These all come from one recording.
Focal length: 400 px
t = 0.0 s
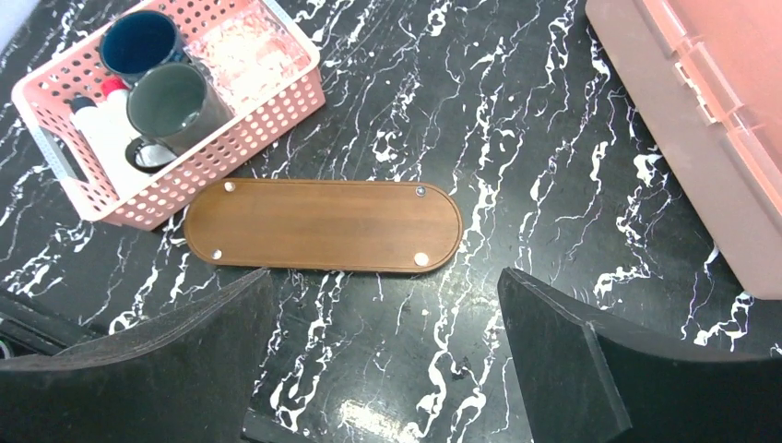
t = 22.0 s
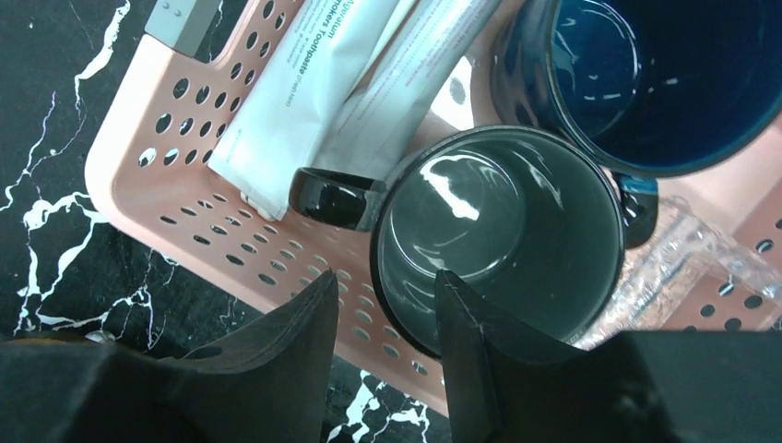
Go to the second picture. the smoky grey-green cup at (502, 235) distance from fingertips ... 0.060 metres.
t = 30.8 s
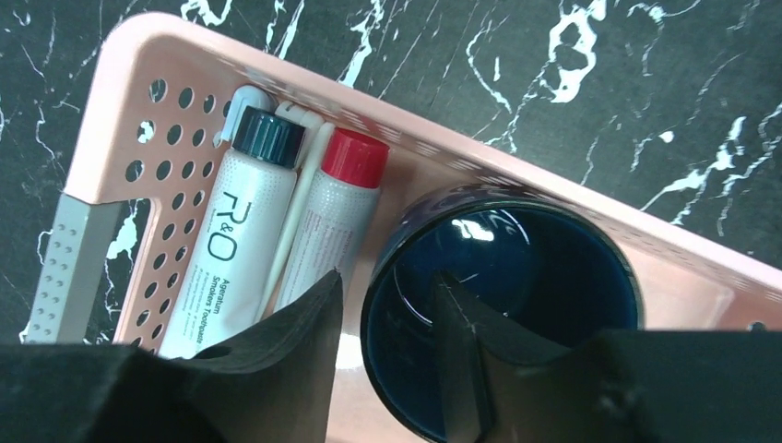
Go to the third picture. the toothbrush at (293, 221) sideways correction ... 0.036 metres left.
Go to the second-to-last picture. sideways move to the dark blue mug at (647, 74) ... 0.134 metres right.
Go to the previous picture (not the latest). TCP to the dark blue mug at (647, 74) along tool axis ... 0.097 metres.
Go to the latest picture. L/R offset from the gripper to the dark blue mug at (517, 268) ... 0.070 metres right.
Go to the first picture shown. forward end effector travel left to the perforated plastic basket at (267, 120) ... 0.302 metres.
